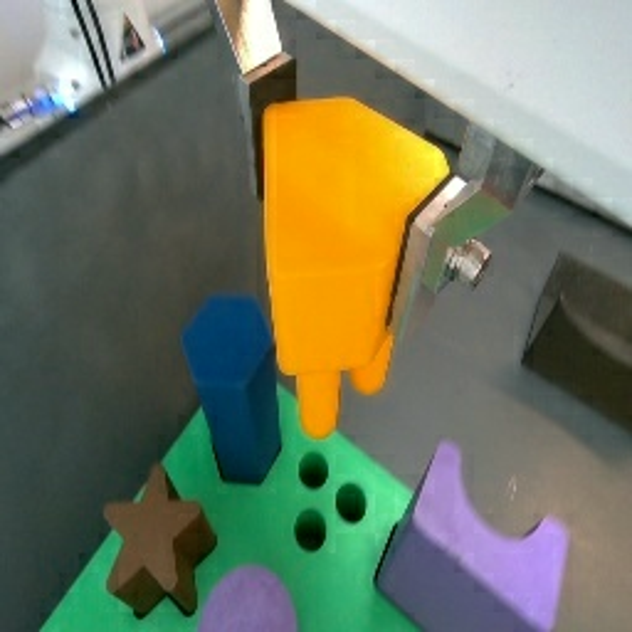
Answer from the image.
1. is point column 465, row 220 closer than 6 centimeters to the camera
No
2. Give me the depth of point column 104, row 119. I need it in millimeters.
Maybe 293 millimeters.
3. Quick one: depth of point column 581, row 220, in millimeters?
It's 491 millimeters away.
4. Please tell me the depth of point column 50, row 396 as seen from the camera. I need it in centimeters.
About 26.3 centimeters.
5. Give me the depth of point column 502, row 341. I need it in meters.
I'd say 0.399 meters.
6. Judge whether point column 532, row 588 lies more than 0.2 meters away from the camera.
No
